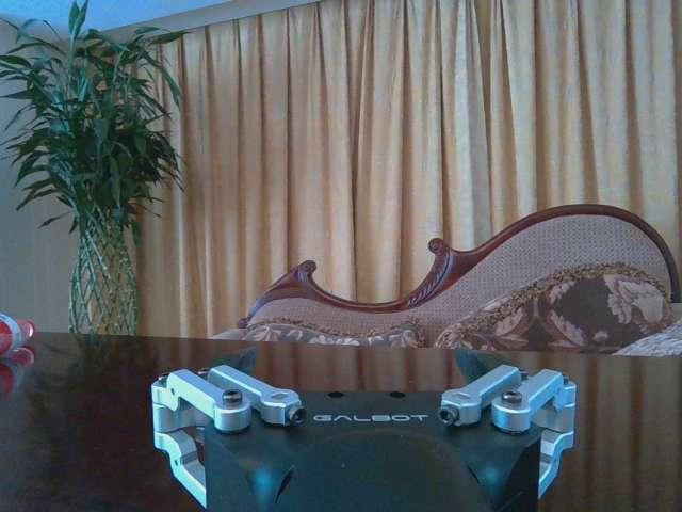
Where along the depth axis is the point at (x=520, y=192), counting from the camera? The camera is 207 centimeters from the point at (x=520, y=192).
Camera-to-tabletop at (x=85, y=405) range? Roughly 37 centimeters.
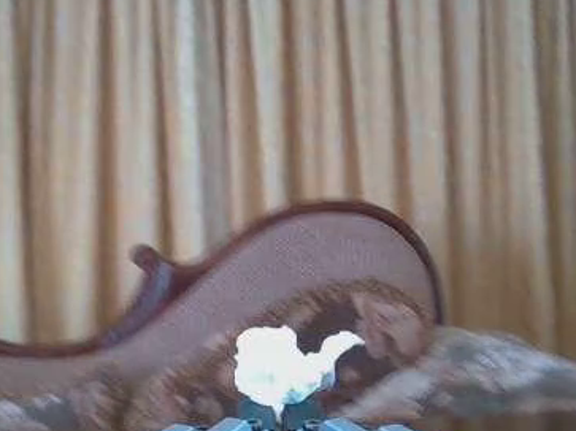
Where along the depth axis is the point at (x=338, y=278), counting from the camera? The camera is 163 centimeters from the point at (x=338, y=278).
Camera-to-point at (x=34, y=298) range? Roughly 213 centimeters.
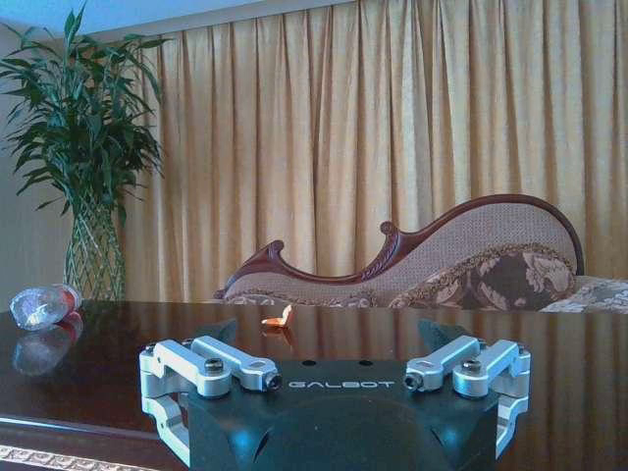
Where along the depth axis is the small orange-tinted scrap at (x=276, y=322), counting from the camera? The camera is 55 centimeters from the small orange-tinted scrap at (x=276, y=322).
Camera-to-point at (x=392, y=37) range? Roughly 230 centimeters.
